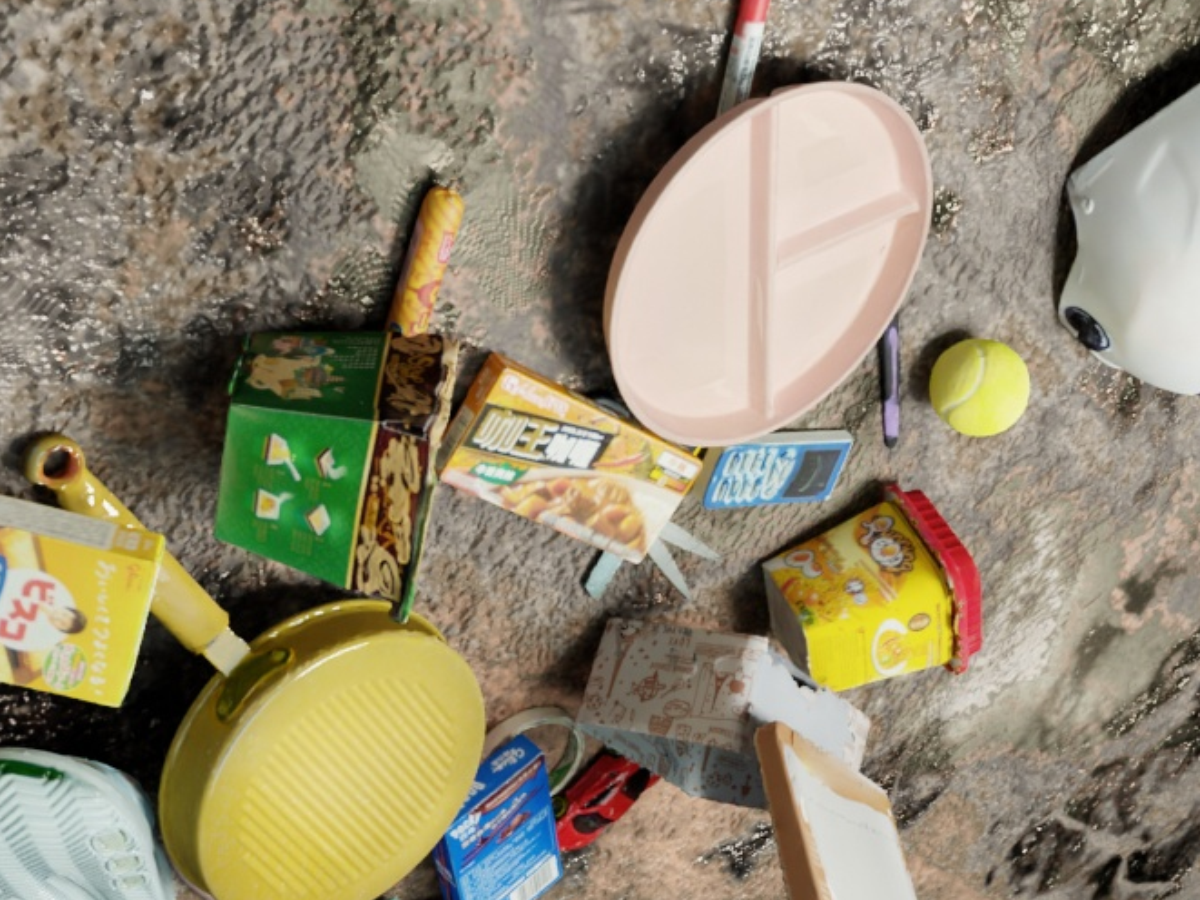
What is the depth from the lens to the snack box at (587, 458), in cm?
96.3
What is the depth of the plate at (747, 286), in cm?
95.4
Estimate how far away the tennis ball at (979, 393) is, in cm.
111.2
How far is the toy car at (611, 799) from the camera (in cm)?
118.4
